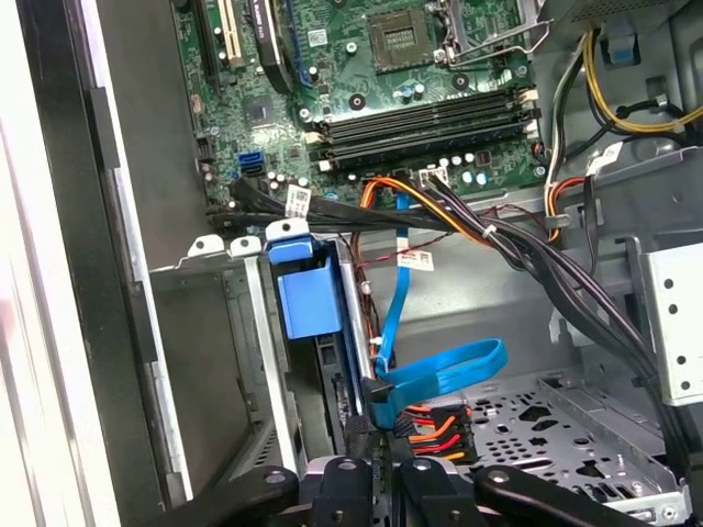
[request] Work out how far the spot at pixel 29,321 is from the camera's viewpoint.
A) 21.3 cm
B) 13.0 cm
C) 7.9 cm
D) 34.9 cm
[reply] D
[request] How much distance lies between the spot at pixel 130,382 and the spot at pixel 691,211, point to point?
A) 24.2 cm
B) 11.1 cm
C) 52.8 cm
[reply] A
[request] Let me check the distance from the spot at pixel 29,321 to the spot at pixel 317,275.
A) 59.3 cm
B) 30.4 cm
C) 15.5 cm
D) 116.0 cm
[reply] B
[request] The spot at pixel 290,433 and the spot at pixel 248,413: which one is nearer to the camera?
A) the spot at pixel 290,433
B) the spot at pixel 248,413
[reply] A
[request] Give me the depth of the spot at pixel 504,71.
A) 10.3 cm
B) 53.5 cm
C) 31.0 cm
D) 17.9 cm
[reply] C
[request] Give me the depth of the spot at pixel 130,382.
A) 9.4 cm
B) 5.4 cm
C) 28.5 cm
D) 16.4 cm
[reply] D
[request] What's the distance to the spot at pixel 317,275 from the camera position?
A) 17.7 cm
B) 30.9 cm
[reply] A
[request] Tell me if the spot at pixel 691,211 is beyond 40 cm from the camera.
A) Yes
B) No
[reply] B
